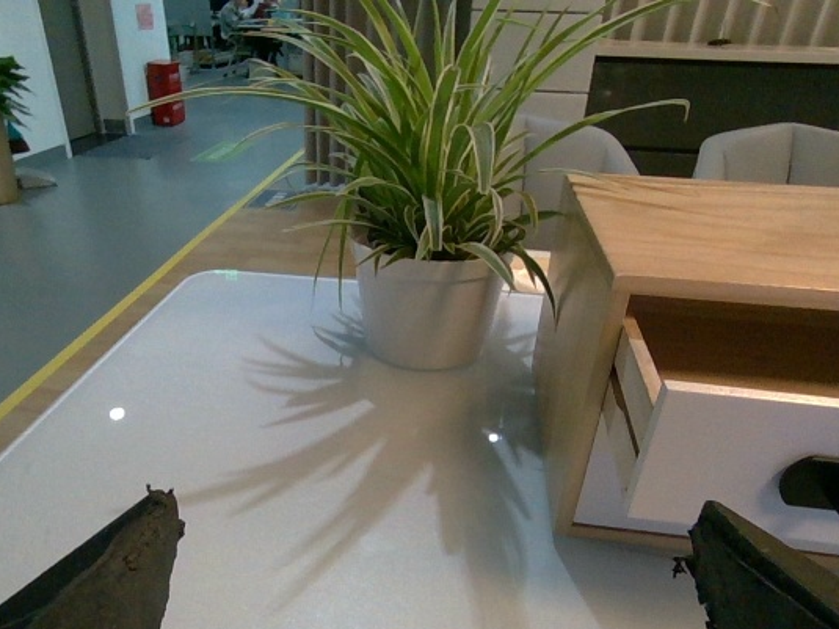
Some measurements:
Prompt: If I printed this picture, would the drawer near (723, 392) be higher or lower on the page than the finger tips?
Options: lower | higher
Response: higher

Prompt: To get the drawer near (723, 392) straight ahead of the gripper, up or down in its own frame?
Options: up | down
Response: down

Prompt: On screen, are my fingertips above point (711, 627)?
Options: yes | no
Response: yes

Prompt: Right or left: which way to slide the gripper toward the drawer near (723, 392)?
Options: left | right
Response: right

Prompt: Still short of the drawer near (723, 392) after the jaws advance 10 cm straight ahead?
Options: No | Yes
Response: Yes

